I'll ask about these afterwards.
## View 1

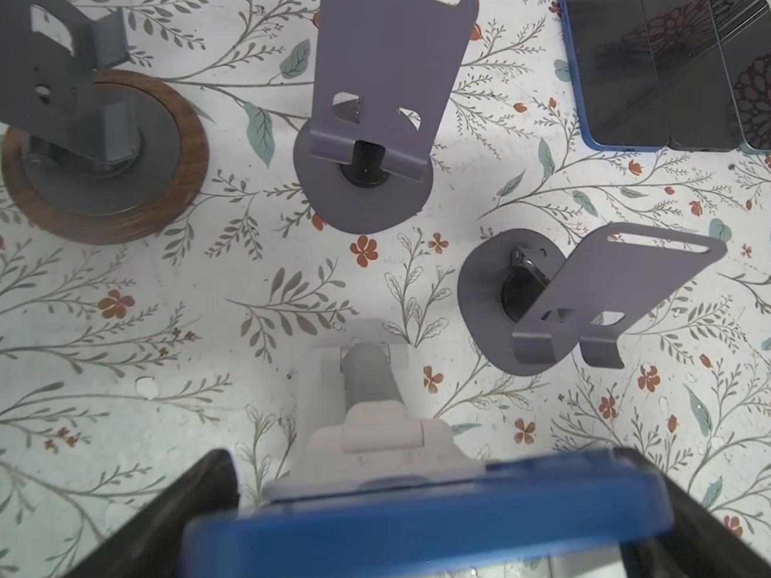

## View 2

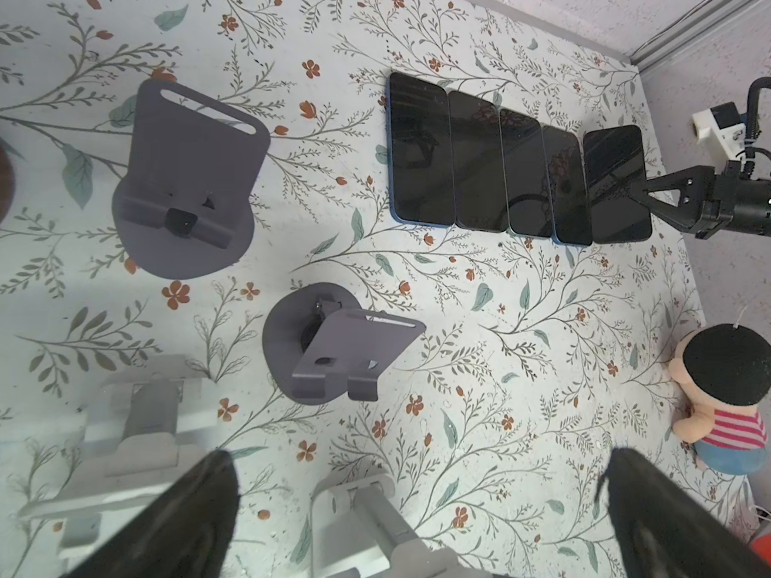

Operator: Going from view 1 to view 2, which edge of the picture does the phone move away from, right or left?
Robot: right
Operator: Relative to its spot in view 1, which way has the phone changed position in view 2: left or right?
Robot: left
